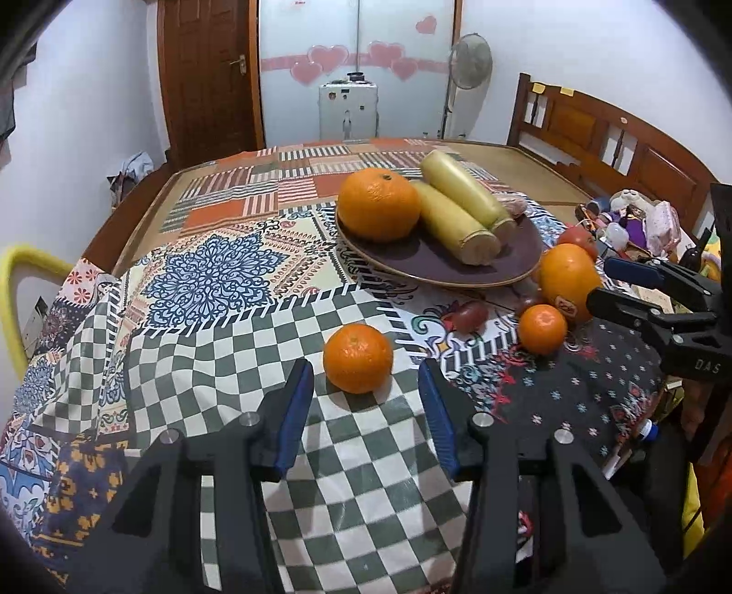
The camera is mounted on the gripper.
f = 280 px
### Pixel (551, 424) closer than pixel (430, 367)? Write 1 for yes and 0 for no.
0

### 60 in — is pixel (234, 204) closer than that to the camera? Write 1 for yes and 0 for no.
1

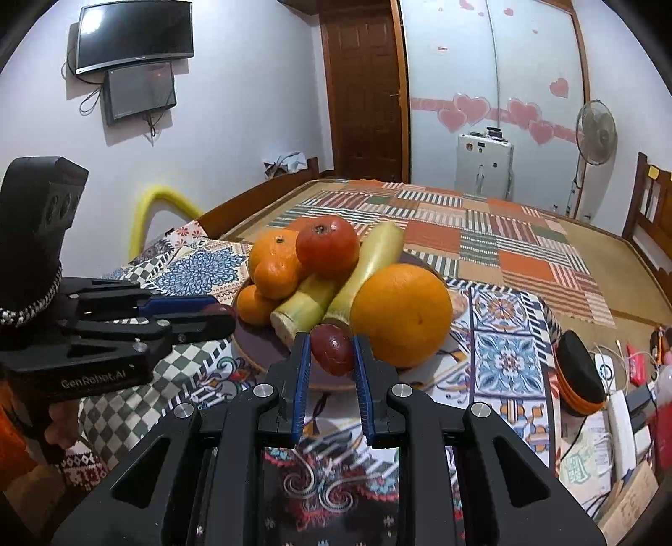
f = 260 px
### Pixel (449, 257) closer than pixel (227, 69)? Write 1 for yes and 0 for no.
1

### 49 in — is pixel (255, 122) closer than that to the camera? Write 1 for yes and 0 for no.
0

